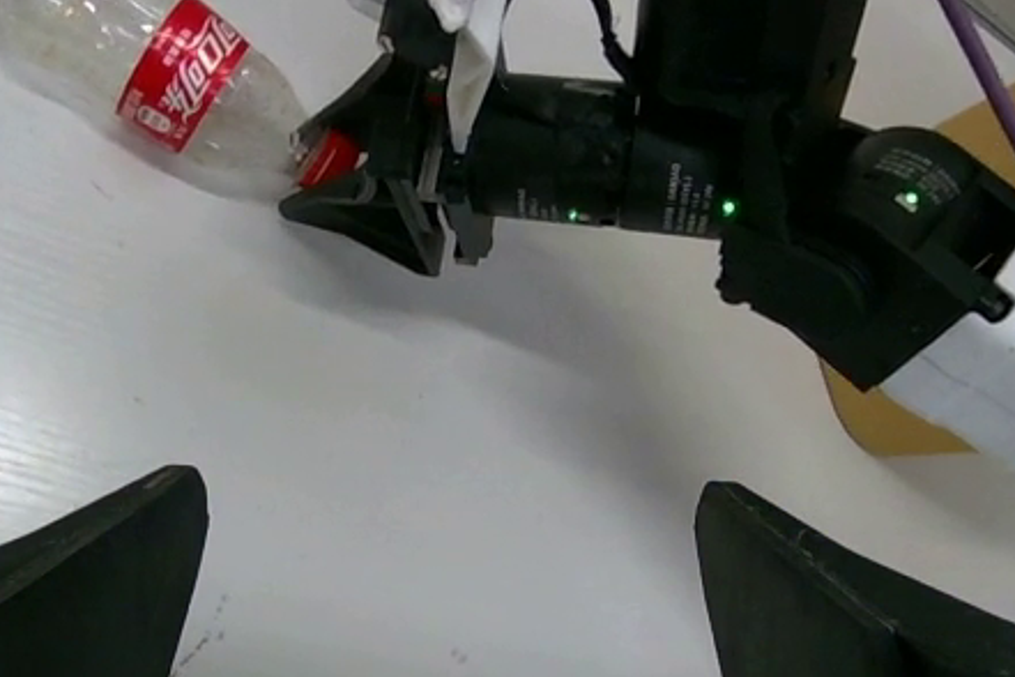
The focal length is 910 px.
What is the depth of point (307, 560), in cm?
40.5
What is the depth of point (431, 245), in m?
0.390
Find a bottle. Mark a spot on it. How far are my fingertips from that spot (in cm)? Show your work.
Where the fingertips would meet: pixel (446, 492), depth ≈ 14.9 cm
Bottle: pixel (111, 37), depth ≈ 36.0 cm
Forward = object depth − fingertip depth = 36.0 − 14.9 = 21.1 cm
Right of the fingertips ≈ -14.3 cm
Down from the fingertips ≈ -15.8 cm
Total distance = √(forward² + right² + down²) = √(21.1² + (-14.3)² + (-15.8)²) = 30.0 cm
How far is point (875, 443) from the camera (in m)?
0.599
